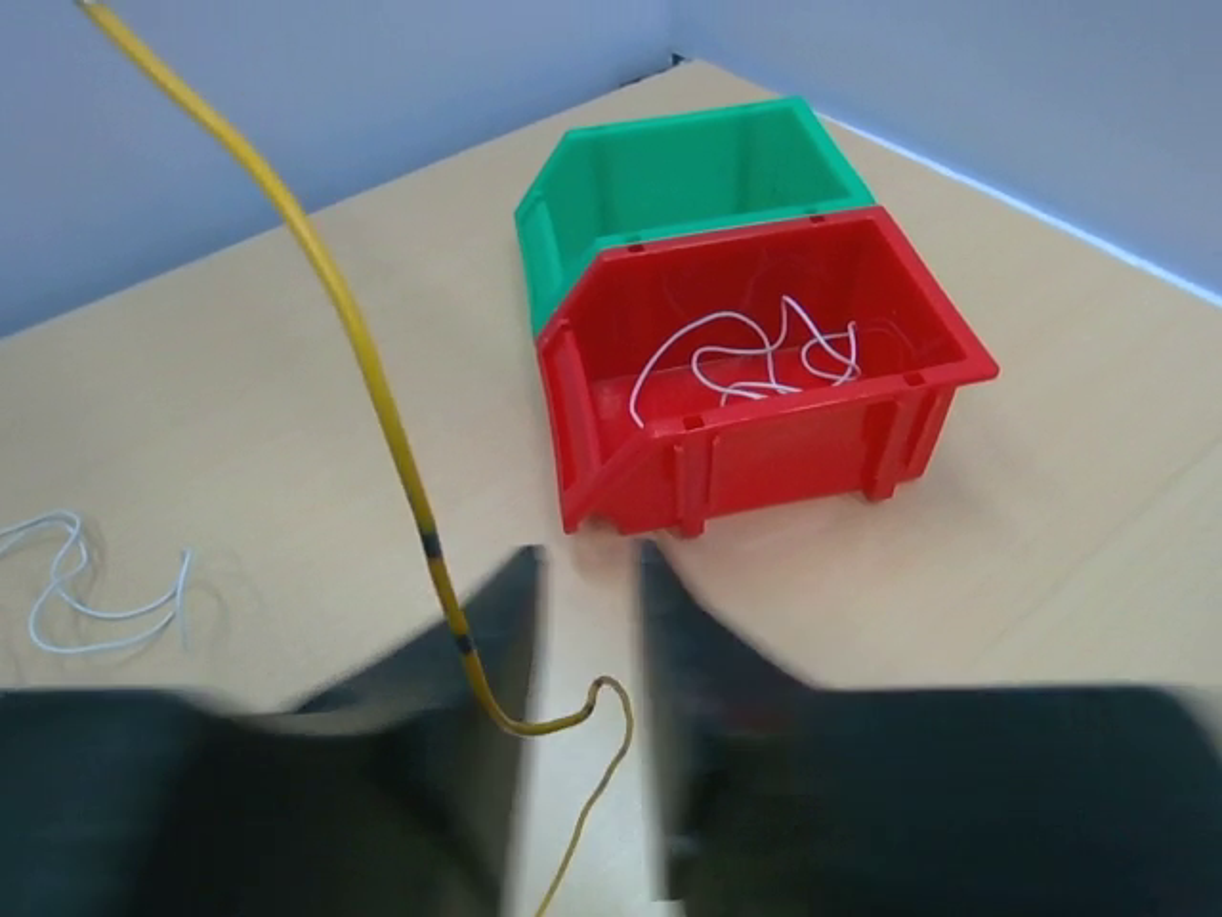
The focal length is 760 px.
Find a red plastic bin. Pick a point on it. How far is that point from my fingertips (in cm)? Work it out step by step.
Where the fingertips would meet: at (588, 562), depth ≈ 14.9 cm
Red plastic bin: at (707, 459), depth ≈ 29.9 cm
Ahead = object depth − fingertip depth = 29.9 − 14.9 = 15.0 cm
Right of the fingertips ≈ 4.2 cm
Down from the fingertips ≈ -2.1 cm
Distance = √(ahead² + right² + down²) = √(15.0² + 4.2² + (-2.1)²) = 15.7 cm
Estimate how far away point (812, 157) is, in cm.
40.8
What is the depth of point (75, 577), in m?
0.35
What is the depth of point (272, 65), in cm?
51.4
